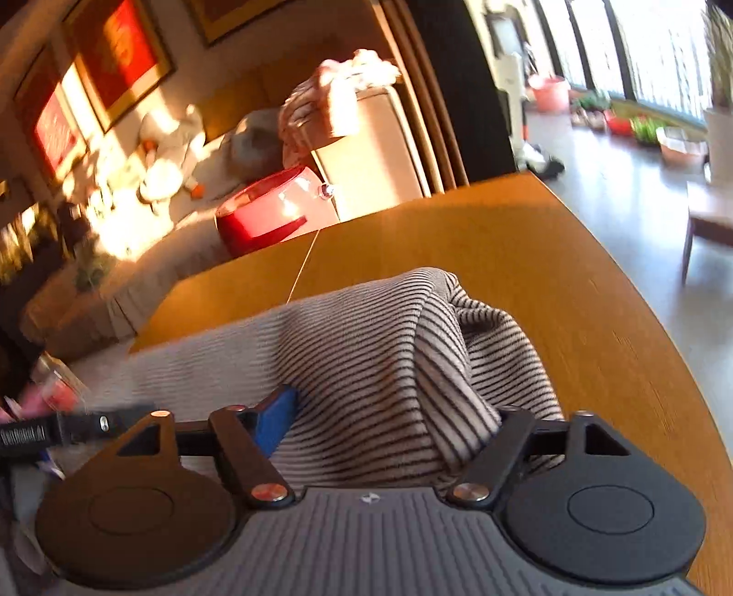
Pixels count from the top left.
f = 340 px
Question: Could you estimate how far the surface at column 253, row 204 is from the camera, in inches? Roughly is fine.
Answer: The surface at column 253, row 204 sits about 23 in away.

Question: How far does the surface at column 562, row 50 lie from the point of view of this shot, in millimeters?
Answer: That's 2268 mm.

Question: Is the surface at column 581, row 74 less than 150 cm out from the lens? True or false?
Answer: false

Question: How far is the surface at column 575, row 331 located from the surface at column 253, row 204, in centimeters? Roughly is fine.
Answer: Just about 57 cm.

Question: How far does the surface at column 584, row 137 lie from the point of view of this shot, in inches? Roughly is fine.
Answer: The surface at column 584, row 137 sits about 70 in away.

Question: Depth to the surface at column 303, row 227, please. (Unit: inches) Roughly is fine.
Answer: That's 25 in.

